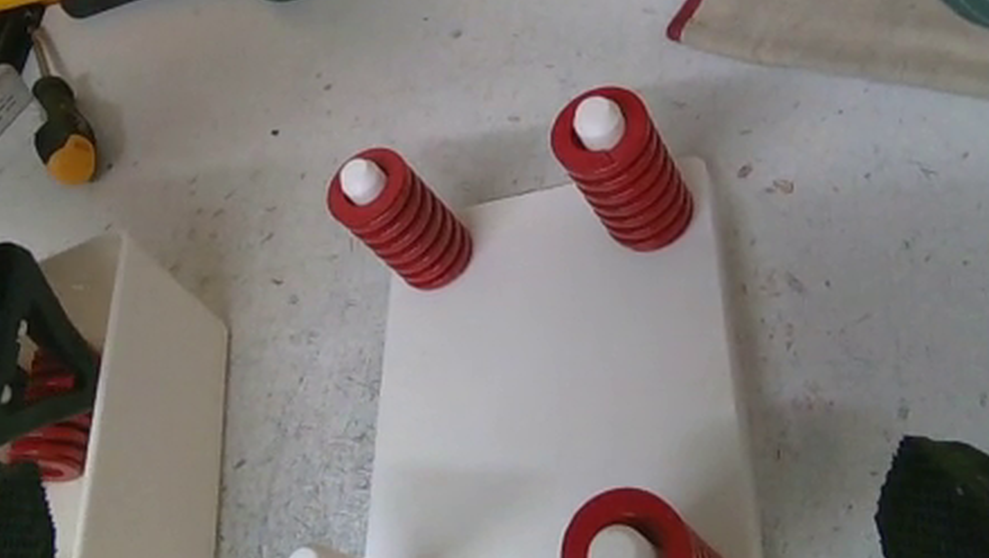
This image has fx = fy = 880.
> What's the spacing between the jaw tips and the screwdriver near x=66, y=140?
42.5 cm
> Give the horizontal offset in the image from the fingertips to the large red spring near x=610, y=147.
right 4.5 cm
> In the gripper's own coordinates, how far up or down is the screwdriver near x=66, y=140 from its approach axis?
down 11.1 cm
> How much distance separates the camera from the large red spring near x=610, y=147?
25.2 cm
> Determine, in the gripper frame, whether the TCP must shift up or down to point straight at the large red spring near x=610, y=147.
down
